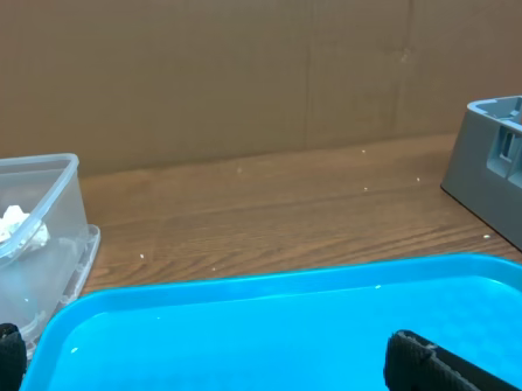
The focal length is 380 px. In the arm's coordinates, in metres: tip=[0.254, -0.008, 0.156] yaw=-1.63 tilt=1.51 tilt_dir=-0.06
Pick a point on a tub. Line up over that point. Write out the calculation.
Tub: pixel (60, 191)
Where the gripper would land: below the image
Offset right in the image: about -0.132 m
Offset up in the image: about 0.227 m
Image right, in the arm's axes = (cos(yaw), sin(yaw)) = (cos(-1.63), sin(-1.63)) = (-0.059, -0.998)
Image up, in the arm's axes = (-sin(yaw), cos(yaw)) = (0.998, -0.059)
Move = offset right * image right + offset up * image up = -0.132 * (-0.059, -0.998) + 0.227 * (0.998, -0.059) = (0.234, 0.118) m
New position = tip + move = (0.254, -0.008) + (0.234, 0.118) = (0.488, 0.110) m
Distance to move = sqrt(0.234^2 + 0.118^2) = 0.262 m
Lined up before the move (within 0.02 m)? 0.262 >= 0.02, so no
